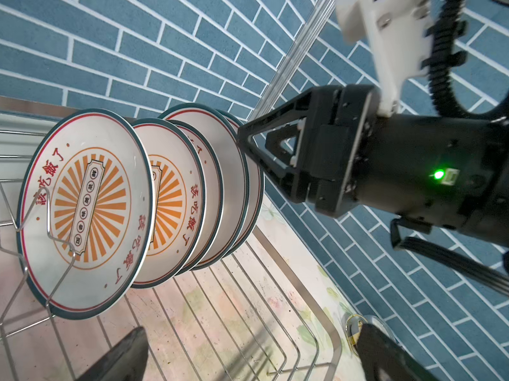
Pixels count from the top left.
To tow the pale plate near 178,178 further from the centre of the photo, which side of it should the rope be tied to, right or left?
=> left
If you stood where the camera is, facing the same way, which way, left or right, would you turn your head to look straight at the frontmost plate near 90,163?
=> left
